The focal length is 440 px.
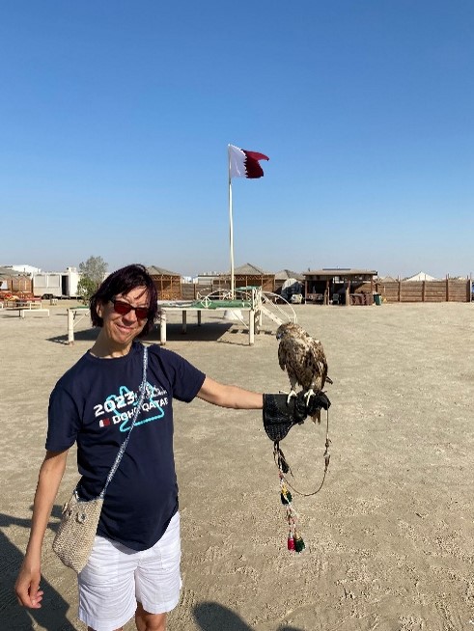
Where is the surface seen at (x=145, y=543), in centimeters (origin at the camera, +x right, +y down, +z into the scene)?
(-36, 89, 174)

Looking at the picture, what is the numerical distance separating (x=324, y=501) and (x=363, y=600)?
1.29 meters

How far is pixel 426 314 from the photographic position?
22.7m

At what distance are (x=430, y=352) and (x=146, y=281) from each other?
12.1m

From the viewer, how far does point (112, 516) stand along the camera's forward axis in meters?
1.72

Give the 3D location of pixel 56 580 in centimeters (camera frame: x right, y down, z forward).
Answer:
(-122, 180, 301)

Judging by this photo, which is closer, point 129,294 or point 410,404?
point 129,294

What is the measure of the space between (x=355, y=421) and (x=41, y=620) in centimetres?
482

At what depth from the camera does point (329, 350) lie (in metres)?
12.6

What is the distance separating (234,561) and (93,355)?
89.0 inches

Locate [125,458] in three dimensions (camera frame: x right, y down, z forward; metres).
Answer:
(-0.43, 0.55, 1.71)

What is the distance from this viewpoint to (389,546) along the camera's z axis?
11.1 feet

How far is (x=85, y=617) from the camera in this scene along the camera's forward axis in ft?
5.66

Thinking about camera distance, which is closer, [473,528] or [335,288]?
[473,528]

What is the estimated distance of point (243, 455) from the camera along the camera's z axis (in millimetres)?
5191

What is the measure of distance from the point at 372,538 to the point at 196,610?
4.93ft

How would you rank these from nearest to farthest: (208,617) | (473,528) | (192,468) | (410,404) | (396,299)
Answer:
(208,617) → (473,528) → (192,468) → (410,404) → (396,299)

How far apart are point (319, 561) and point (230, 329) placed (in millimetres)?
14681

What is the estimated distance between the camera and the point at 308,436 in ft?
19.2

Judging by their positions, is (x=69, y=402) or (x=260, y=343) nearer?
(x=69, y=402)

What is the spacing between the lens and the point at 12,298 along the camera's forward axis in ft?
90.4

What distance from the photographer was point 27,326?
18.1 m

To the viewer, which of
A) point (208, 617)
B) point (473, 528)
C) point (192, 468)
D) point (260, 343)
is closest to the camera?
point (208, 617)
